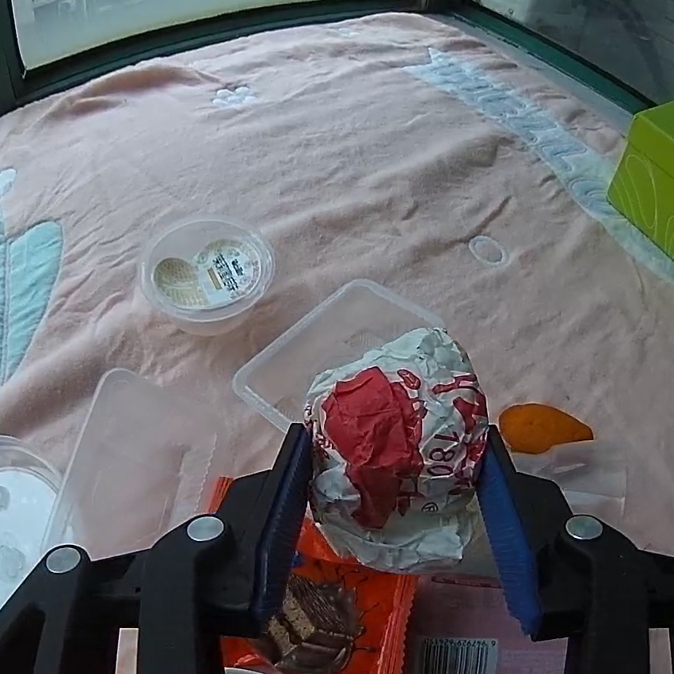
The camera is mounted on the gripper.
**Question:** If rows were numbered upward starting from the bottom edge, which of the red-and-white wrapper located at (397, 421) or the orange packet located at (335, 640) would be in a higher-numbered row?
**Answer:** the red-and-white wrapper

**Question:** Moving your eyes downward from the top of the picture, which do you hit first: the red-and-white wrapper or the orange packet located at (335, 640)?
**Answer:** the red-and-white wrapper

